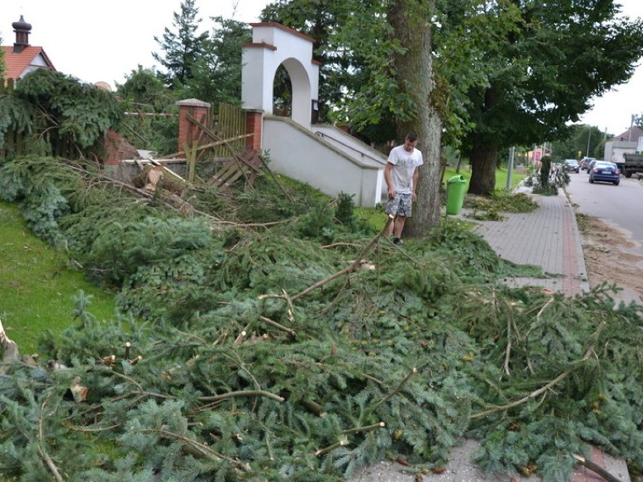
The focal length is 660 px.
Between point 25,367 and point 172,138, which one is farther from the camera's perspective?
point 172,138

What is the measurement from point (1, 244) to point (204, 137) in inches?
260

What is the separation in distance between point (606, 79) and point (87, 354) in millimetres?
20382

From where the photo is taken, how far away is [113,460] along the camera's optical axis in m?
3.47

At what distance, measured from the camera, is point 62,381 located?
395 centimetres

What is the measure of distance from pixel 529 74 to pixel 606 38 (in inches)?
111

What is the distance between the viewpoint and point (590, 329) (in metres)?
5.45

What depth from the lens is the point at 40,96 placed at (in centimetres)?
971

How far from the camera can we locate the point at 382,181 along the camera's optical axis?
1890 cm

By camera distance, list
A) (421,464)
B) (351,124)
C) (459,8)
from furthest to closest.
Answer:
1. (459,8)
2. (351,124)
3. (421,464)

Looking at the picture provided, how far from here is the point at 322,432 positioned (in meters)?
3.88

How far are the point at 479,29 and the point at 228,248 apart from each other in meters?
6.39

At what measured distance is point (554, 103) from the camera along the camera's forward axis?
817 inches

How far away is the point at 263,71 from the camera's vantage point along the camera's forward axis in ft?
54.6

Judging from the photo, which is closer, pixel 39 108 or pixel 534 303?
pixel 534 303

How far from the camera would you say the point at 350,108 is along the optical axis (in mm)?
11991

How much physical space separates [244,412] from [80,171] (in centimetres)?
679

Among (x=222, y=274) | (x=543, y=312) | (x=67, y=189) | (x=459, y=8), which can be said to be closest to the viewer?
(x=543, y=312)

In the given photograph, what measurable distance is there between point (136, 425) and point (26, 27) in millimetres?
46385

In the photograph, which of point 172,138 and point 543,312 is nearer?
point 543,312

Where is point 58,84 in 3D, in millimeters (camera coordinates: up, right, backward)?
(2319, -3885, -9739)

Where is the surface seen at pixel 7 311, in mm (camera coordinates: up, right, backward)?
(-620, -2773, -5810)

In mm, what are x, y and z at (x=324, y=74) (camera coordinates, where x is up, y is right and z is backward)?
(6433, 131, -25343)
